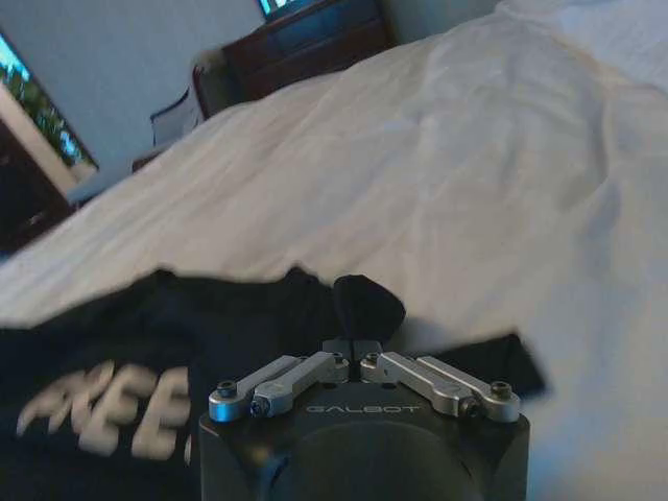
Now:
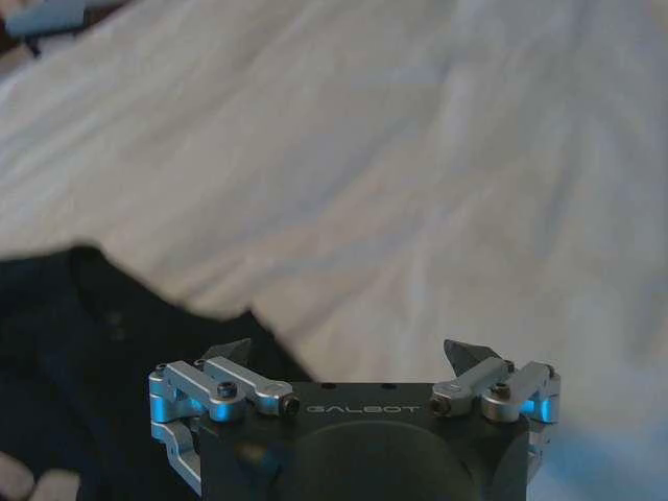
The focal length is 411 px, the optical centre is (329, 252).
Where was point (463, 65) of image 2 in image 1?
[431, 112]
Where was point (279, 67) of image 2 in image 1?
[294, 149]
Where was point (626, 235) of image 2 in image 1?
[558, 167]
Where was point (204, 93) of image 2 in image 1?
[239, 175]
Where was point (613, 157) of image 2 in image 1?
[544, 132]
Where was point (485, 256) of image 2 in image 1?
[462, 203]
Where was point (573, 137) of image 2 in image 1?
[515, 129]
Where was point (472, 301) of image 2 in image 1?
[455, 226]
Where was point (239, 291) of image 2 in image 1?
[287, 268]
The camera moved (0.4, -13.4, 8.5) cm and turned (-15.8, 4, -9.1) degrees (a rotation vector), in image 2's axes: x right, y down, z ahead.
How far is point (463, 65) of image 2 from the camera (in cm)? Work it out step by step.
Same point in image 1: (431, 112)
Lens distortion: small
Without the rotation = (431, 112) rotated by (15.8, -4, 9.1) degrees = (446, -8)
Shift in y = -8 - 65 = -73 px
Pixels from centre = -8 - 252 = -260 px
Depth = (focal length * move down - pixels from centre * move ahead) / shift = (411 * (-13.4) - (-260) * 8.5) / (-73) = (-5507.4 - (-2210)) / (-73) = -3297.4 / (-73) = 45.2 cm
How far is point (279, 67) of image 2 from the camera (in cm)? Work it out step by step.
Same point in image 1: (294, 149)
Lens distortion: small
Without the rotation = (294, 149) rotated by (15.8, -4, 9.1) degrees = (288, 7)
Shift in y = 7 - 67 = -60 px
Pixels from centre = 7 - 252 = -245 px
Depth = (focal length * move down - pixels from centre * move ahead) / shift = (411 * (-13.4) - (-245) * 8.5) / (-60) = (-5507.4 - (-2082.5)) / (-60) = -3424.9 / (-60) = 57.1 cm
